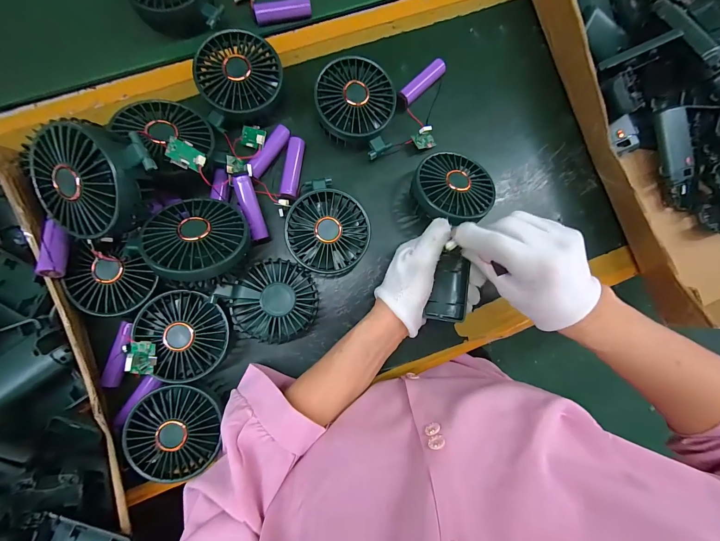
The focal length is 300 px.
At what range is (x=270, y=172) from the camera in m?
0.350

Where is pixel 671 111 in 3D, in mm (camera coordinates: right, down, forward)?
(377, -192, 365)

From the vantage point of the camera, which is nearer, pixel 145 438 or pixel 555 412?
pixel 555 412

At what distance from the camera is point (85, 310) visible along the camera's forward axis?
279mm

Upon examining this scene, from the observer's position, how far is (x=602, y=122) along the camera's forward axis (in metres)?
0.349

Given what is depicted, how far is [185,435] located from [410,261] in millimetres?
263

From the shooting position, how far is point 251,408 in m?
0.277

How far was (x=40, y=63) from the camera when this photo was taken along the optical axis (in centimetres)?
52.9

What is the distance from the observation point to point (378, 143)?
34.1cm

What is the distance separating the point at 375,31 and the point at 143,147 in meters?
0.305

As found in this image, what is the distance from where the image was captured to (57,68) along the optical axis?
56.0 cm

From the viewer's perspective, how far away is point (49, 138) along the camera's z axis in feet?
0.741

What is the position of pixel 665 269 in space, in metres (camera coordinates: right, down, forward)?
(0.350, -0.001, 0.346)

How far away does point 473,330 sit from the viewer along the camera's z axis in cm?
36.3

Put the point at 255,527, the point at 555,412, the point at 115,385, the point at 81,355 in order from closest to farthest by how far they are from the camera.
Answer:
the point at 255,527 → the point at 555,412 → the point at 81,355 → the point at 115,385

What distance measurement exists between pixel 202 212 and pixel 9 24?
1.762ft

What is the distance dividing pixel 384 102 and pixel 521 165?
0.195 metres

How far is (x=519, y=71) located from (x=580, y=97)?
83 mm

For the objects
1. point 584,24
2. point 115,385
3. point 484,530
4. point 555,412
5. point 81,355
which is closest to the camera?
point 484,530

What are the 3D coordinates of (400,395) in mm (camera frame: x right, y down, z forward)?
(39, 119, 289)

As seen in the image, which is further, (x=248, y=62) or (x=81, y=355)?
(x=248, y=62)

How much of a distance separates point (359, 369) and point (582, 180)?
1.223ft
